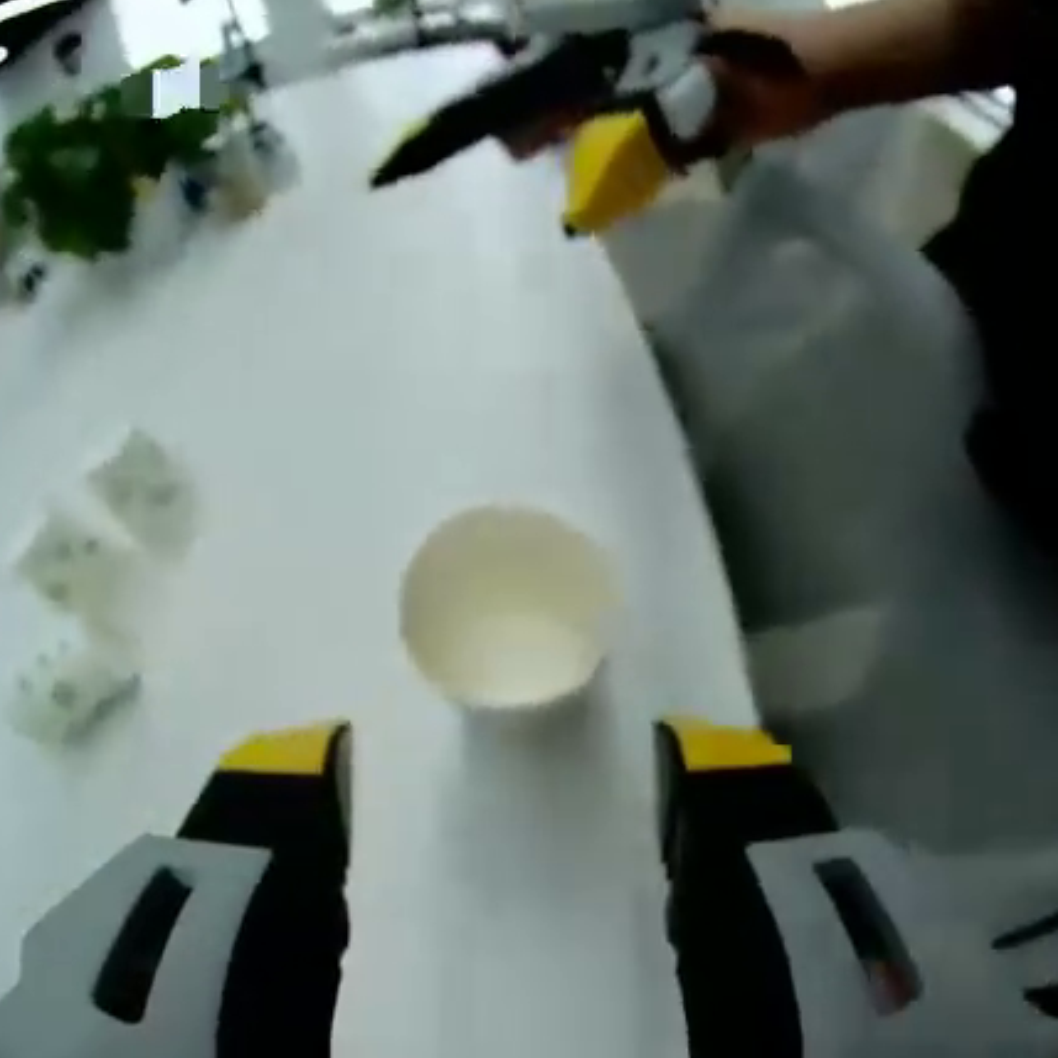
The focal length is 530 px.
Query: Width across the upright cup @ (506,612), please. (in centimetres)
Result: That'd be about 6.8 cm.
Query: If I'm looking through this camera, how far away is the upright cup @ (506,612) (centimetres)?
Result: Maybe 16.0 cm.
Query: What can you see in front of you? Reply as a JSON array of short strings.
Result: ["cream-coloured cup", "white table", "three pale, blocky objects with darker spots", "leafy green plant", "another black, grey and yellow gripper", "person's arm", "your own gripper jaws"]
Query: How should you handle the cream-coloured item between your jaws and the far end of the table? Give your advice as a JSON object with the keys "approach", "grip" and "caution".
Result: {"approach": "move forward with the jaws open, one on either side of it", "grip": "close gently on its outer sides", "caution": "avoid squeezing hard or tipping it, as it may be light or easily crushed"}
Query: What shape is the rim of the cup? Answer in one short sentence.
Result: The rim is round.
